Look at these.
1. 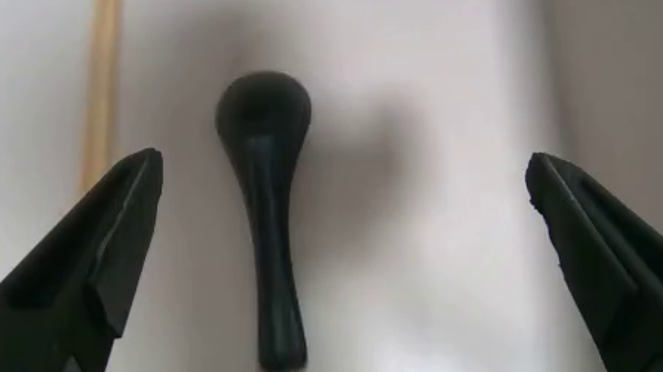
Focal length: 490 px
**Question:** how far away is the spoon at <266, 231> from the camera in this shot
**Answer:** Roughly 236 mm

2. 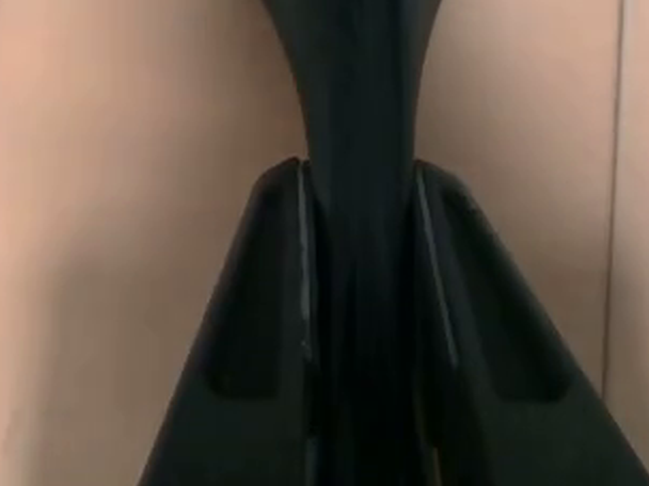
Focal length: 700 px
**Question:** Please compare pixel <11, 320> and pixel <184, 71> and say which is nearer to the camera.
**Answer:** Pixel <11, 320>

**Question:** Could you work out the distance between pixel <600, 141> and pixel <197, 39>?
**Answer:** Roughly 94 mm

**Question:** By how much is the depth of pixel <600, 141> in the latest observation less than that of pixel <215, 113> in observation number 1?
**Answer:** 104 mm

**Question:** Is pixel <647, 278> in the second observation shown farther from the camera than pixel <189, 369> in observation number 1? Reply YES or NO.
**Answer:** NO

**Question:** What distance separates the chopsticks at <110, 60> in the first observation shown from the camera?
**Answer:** Roughly 258 mm

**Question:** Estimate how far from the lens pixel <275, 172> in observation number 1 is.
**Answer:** Roughly 242 mm

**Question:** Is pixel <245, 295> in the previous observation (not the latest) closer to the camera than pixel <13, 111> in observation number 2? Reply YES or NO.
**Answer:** NO

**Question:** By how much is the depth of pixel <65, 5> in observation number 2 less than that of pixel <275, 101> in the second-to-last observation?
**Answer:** 88 mm

